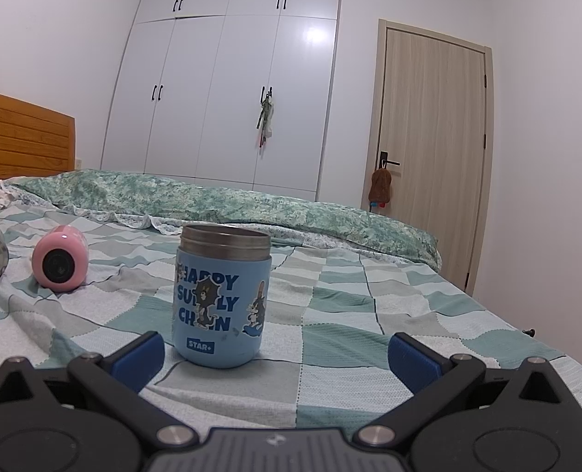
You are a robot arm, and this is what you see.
Would you say the upright blue cup near (x=221, y=296) sits under 0.1 meters away from the camera?
=> No
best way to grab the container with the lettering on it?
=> Grip it around the sides, keep it upright
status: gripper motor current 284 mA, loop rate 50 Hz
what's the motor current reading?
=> 284 mA
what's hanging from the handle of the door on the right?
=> A small reddish-brown fuzzy item is hanging from the door handle.
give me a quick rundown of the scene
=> It's a bedroom seen from low over a bed with a checked green, white and grey cover, with a gripper's two black fingers with blue pads at the bottom. A blue container with a metallic rim stands on the bed, with a pink rounded object further back on the left. Behind the bed are tall white wardrobes and a light wood door.
